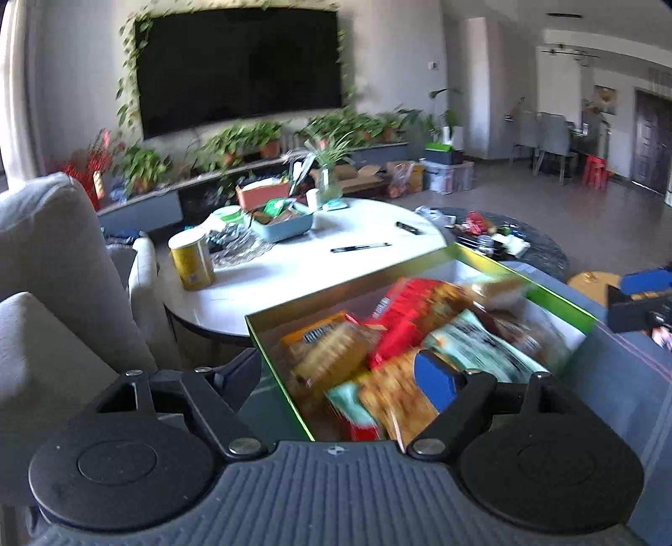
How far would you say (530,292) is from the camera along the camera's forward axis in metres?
0.296

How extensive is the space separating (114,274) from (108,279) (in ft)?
0.069

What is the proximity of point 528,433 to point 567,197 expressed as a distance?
363.8 cm

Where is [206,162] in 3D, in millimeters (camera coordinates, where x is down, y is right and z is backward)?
(-806, -892, -1925)

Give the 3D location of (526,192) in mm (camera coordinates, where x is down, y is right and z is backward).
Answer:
(-874, 1921, -2653)

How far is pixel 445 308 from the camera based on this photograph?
245 millimetres

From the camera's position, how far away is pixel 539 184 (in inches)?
117.76

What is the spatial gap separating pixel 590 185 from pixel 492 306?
183.77 inches

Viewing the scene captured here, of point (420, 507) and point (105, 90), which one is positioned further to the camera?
point (105, 90)

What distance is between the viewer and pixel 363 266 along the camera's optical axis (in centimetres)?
68.6

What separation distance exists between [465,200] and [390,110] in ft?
3.698

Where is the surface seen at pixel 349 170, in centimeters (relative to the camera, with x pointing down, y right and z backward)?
(-84.1, 10.5, -231.2)

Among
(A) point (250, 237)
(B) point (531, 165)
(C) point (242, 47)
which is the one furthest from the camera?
(B) point (531, 165)

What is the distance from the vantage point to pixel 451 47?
2.864 m

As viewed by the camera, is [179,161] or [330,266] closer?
[330,266]

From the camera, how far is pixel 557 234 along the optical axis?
1854 mm

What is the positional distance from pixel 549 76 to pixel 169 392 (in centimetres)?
584.5

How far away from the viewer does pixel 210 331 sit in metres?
0.532

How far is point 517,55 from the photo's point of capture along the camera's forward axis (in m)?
3.155

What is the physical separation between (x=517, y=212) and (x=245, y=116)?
2223 millimetres

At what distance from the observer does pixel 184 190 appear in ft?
6.066

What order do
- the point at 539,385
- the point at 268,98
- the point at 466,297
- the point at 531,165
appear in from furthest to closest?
the point at 531,165 → the point at 268,98 → the point at 466,297 → the point at 539,385

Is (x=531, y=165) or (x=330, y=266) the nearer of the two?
(x=330, y=266)
